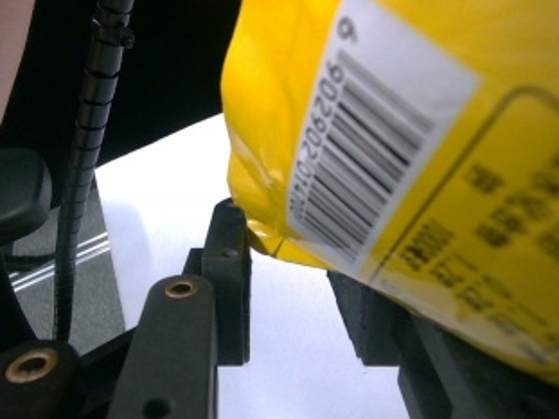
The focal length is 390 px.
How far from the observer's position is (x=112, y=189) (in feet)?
1.14

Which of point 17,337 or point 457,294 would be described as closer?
point 457,294

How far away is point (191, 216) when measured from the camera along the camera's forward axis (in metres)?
0.31

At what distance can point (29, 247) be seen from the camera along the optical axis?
1.23 m

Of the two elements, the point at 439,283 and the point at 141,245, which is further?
the point at 141,245

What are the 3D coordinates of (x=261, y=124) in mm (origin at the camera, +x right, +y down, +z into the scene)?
(-4, -19, 88)

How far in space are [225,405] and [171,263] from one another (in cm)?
11.0

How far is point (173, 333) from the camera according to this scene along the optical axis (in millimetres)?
63

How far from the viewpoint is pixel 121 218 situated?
1.057 ft

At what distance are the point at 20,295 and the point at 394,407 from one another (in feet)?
4.07

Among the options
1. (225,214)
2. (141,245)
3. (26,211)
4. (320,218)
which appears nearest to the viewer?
(320,218)

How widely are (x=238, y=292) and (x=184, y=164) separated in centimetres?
28.4

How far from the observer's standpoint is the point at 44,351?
61 mm

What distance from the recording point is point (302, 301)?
0.805ft

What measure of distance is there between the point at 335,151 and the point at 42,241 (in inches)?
55.52

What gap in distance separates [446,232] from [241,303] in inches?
1.80

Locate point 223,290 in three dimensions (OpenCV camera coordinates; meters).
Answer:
(-0.012, 0.018, 0.085)

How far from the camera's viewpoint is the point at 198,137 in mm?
374

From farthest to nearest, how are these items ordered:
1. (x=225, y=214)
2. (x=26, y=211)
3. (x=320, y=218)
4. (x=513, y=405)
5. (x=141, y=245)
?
1. (x=141, y=245)
2. (x=26, y=211)
3. (x=225, y=214)
4. (x=320, y=218)
5. (x=513, y=405)

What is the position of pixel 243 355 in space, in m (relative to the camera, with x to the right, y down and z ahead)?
(-0.008, 0.034, 0.090)

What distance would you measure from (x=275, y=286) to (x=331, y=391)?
0.238 feet

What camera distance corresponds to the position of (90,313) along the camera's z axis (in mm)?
1053

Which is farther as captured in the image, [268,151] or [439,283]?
[268,151]
